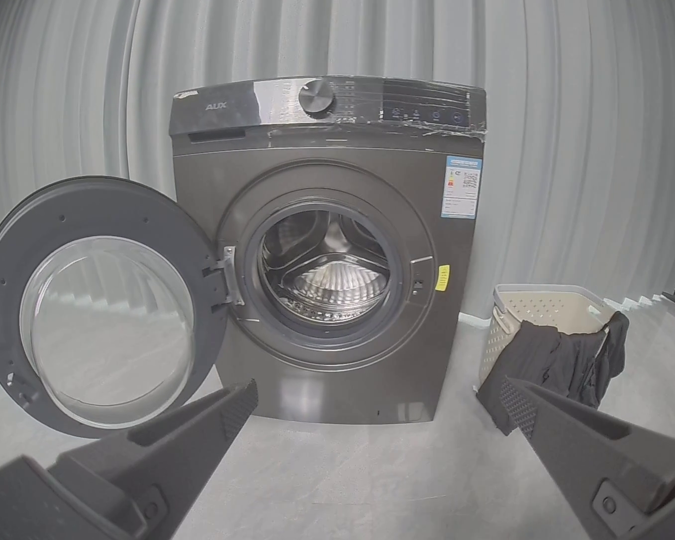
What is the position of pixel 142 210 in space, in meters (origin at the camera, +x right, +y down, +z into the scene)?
(-0.313, -0.089, 0.358)

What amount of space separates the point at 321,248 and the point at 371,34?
80.5cm

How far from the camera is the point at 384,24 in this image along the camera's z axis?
2.363 feet

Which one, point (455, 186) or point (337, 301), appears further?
point (337, 301)

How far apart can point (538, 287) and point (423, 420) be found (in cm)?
57.7

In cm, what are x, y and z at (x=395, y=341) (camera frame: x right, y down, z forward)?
(12.8, 16.2, 56.3)

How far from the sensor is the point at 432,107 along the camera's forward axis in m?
0.37

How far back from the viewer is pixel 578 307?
2.200 ft

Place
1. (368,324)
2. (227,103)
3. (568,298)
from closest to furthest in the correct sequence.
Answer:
(227,103) → (368,324) → (568,298)

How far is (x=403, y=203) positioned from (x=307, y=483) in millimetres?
693

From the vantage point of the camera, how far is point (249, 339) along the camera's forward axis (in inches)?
23.60

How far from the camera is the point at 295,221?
31.09 inches

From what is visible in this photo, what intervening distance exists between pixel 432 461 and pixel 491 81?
1.36m

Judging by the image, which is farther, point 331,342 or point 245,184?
point 331,342

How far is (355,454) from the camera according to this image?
0.62 m

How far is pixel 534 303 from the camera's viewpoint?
0.73 metres

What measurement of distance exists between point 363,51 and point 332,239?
68.6cm

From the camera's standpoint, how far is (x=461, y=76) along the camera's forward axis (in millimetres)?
739

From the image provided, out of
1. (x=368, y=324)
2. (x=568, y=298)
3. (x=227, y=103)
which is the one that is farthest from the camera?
(x=568, y=298)

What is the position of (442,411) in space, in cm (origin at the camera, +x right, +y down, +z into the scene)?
(32.0, 45.4, 71.8)

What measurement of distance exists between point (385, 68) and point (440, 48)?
24.7 centimetres

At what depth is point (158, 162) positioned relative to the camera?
3.158 feet

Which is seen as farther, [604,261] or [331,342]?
[604,261]
